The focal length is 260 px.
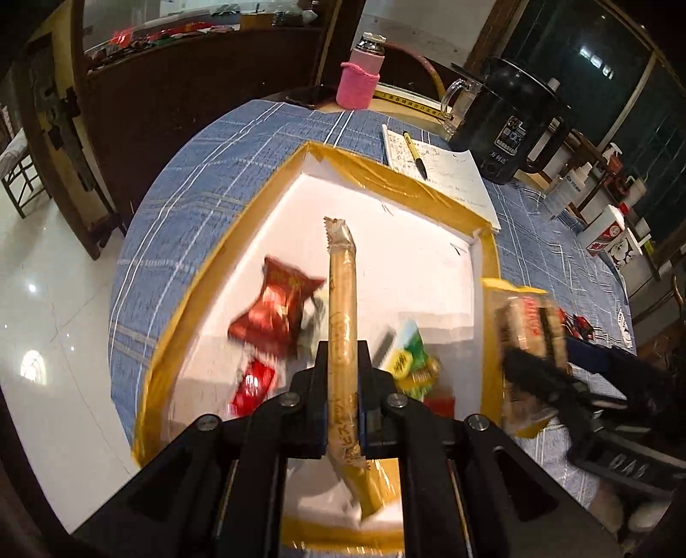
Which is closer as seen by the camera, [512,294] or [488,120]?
[512,294]

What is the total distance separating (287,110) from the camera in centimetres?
42.2

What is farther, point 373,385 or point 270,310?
point 270,310

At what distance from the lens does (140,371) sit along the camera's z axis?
0.155 m

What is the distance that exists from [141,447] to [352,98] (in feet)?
2.043

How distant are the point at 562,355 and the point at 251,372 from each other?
0.198 metres

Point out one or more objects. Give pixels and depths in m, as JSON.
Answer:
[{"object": "smaller red packet", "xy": [253, 386], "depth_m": 0.147}, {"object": "long tan snack stick", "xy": [342, 301], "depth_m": 0.090}, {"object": "green-and-yellow packet", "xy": [410, 356], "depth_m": 0.164}, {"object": "tray", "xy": [215, 266], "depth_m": 0.163}, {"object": "red crinkled packet", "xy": [275, 309], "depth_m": 0.166}]

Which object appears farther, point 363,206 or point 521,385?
point 363,206

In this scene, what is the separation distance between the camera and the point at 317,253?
8.98 inches

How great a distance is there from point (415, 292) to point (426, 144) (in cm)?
30.8

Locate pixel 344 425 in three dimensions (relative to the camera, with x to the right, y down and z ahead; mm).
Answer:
(1, 46, 77)

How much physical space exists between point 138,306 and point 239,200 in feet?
0.460

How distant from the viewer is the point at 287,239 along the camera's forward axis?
22.7 cm

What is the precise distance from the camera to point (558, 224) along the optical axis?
1.456 feet

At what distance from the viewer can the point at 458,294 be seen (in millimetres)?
247

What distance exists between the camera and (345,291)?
9.1 cm

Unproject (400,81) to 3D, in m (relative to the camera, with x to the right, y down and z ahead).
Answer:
(0.360, -1.220, 1.230)

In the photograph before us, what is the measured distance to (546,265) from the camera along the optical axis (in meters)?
0.339
